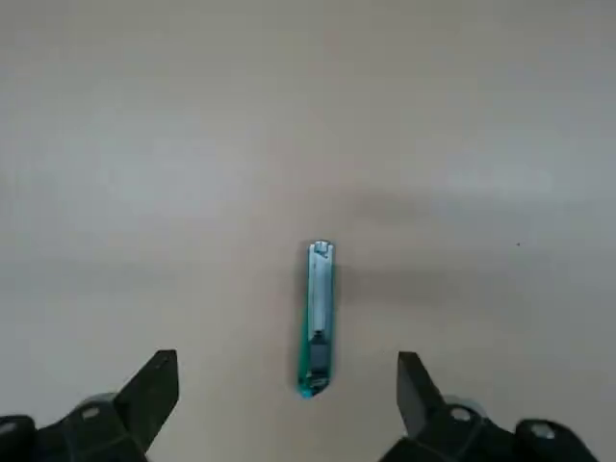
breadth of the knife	0.033 metres
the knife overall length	0.166 metres
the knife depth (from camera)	0.386 metres
